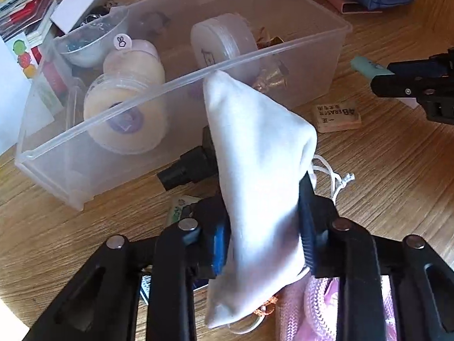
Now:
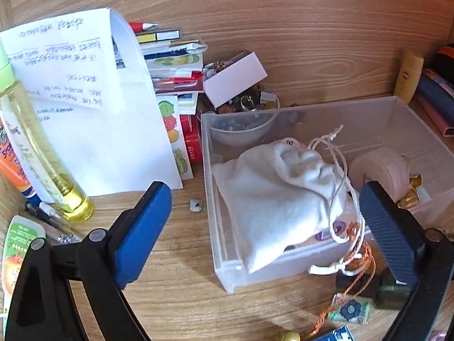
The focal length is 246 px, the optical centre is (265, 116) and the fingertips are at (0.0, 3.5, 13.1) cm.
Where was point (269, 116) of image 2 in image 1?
[114, 26]
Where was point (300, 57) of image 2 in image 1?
out of view
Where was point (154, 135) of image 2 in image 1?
[12, 75]
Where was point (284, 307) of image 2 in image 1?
[128, 219]
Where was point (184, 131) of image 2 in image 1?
[40, 63]
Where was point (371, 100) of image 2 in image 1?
out of view
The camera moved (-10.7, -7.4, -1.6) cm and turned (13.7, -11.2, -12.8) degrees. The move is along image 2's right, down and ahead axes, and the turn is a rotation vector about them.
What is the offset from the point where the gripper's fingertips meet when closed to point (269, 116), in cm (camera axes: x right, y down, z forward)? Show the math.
Same point in image 1: (114, 26)
Lens distortion: too large to triangulate
Depth by eye ≈ 27.0 cm
Right of the camera = (x - centre x) × depth / focal length = (269 - 265) × 27.0 / 246 = 0.4 cm
Down from the camera = (y - centre y) × depth / focal length = (116 - 116) × 27.0 / 246 = 0.0 cm
Offset = (right, down, depth) - fingertips = (0.4, 0.0, 27.0) - (0.0, 3.5, 13.1) = (0.4, -3.5, 13.9) cm
Between the fingers? no
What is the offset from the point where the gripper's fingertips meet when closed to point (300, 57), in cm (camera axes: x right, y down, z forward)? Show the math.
Same point in image 1: out of view, so can't triangulate
Depth by eye ≈ 36.0 cm
Right of the camera ≈ 5.3 cm
Down from the camera ≈ -9.0 cm
Offset = (right, down, depth) - fingertips = (5.3, -9.0, 36.0) - (0.0, 3.5, 13.1) = (5.3, -12.5, 22.9) cm
Between the fingers? no
